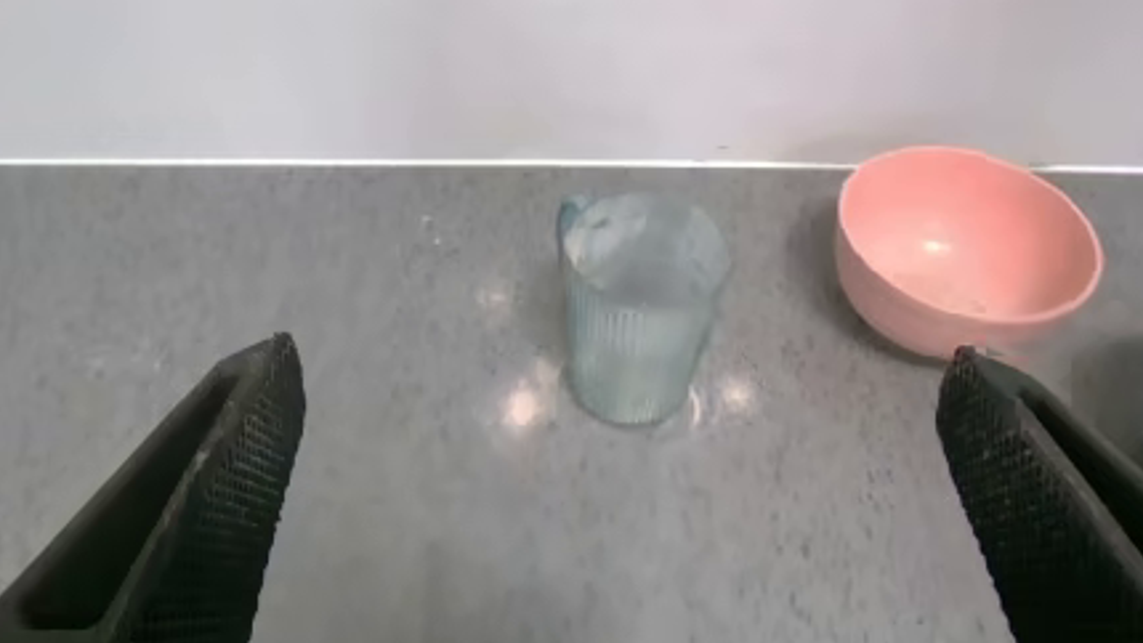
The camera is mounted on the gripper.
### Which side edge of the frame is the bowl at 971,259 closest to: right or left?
right

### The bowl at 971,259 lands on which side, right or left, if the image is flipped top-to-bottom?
right

